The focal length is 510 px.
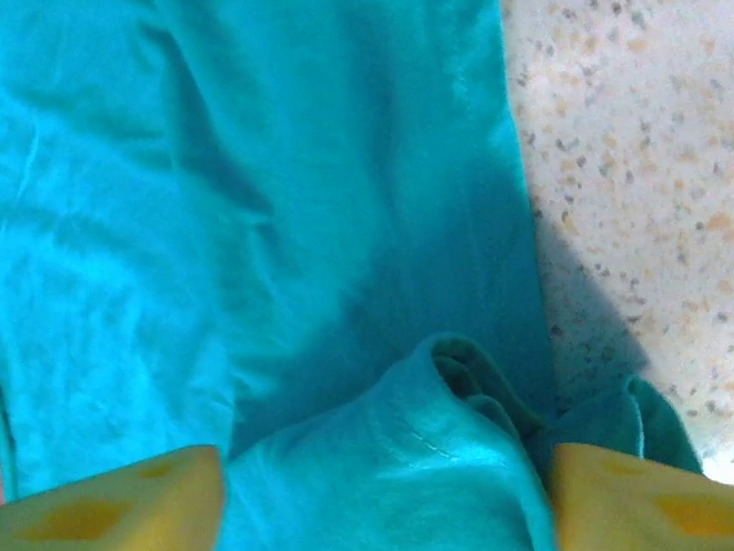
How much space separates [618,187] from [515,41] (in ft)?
0.144

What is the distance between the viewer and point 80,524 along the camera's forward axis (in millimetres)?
73

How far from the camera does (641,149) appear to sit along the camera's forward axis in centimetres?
11.5

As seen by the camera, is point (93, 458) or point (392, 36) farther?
point (93, 458)

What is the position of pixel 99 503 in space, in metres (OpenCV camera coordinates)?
(-0.038, 0.032, 0.071)

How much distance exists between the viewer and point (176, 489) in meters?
0.076

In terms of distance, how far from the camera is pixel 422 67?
0.136 metres

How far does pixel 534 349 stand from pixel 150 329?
0.187 m

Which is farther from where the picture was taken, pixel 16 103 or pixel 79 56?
pixel 16 103

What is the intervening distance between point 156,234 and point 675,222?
0.649 feet

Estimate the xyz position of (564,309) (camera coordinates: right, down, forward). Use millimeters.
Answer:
(53, 9, 134)

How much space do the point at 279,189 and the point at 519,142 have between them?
83 millimetres

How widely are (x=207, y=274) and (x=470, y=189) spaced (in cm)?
12.0

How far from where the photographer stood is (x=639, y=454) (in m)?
0.116

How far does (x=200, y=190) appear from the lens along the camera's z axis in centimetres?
19.7

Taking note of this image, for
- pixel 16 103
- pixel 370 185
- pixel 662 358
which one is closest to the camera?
pixel 662 358

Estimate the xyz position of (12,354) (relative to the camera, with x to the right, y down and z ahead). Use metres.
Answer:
(-0.252, 0.056, 0.360)

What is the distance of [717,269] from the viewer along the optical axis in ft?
0.367

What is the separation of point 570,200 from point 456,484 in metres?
0.076

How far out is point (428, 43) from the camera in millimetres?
133

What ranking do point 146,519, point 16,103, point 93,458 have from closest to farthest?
point 146,519 < point 16,103 < point 93,458

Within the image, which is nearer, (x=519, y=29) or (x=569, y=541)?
(x=569, y=541)

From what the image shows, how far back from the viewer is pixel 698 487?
0.230ft
